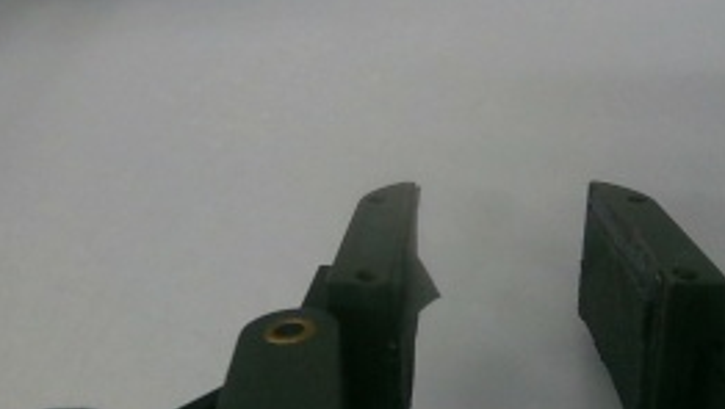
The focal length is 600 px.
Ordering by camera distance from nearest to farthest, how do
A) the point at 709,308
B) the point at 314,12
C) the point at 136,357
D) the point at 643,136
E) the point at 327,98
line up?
the point at 709,308, the point at 643,136, the point at 136,357, the point at 327,98, the point at 314,12

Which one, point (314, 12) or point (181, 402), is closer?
point (181, 402)

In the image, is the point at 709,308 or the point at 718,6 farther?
the point at 718,6

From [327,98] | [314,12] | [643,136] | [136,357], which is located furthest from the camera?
[314,12]

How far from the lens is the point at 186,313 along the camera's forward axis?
16.6 cm

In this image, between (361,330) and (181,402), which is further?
(181,402)

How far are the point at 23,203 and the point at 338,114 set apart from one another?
0.129m

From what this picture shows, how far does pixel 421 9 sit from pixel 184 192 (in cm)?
9.3

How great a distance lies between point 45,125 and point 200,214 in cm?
11.5

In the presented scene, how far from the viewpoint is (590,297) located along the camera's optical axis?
0.296 ft

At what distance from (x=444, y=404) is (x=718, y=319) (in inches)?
2.55

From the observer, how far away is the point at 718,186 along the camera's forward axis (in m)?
0.113

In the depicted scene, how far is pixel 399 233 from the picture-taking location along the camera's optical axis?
0.278ft

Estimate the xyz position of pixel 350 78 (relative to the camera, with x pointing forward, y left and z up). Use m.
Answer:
(0.186, 0.003, 0.039)

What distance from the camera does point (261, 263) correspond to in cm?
16.2

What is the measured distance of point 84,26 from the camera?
0.974ft

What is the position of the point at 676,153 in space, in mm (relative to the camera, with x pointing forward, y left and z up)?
(121, -67, 11)

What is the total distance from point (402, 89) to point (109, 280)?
10.2 centimetres

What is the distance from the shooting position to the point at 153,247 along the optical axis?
0.612ft

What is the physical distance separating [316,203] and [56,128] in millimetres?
144

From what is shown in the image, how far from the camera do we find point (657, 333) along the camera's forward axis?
0.222 ft

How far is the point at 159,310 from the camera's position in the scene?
0.171 metres

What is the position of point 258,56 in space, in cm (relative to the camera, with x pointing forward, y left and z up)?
(21.6, 3.5, 5.2)
